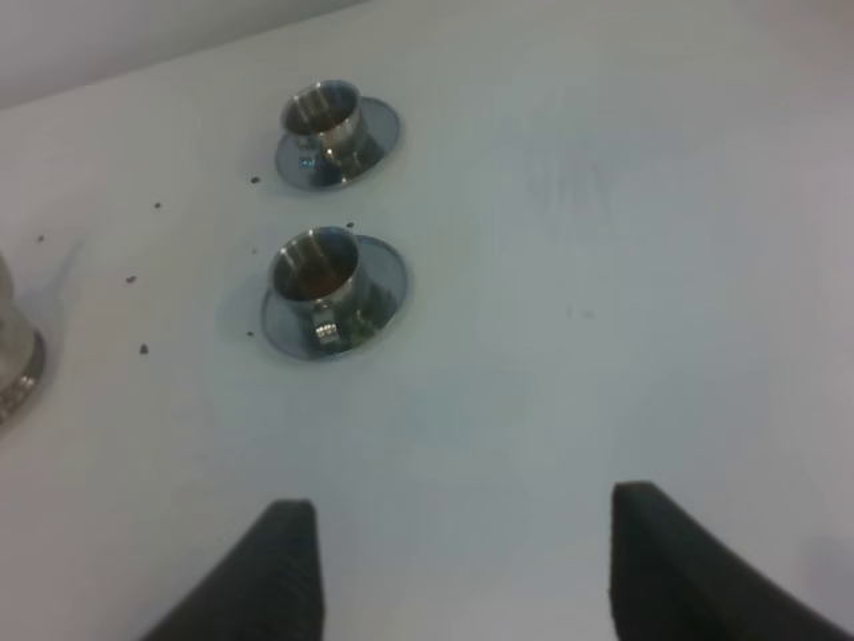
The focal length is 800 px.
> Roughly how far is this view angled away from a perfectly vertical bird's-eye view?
41°
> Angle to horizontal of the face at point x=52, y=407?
0°
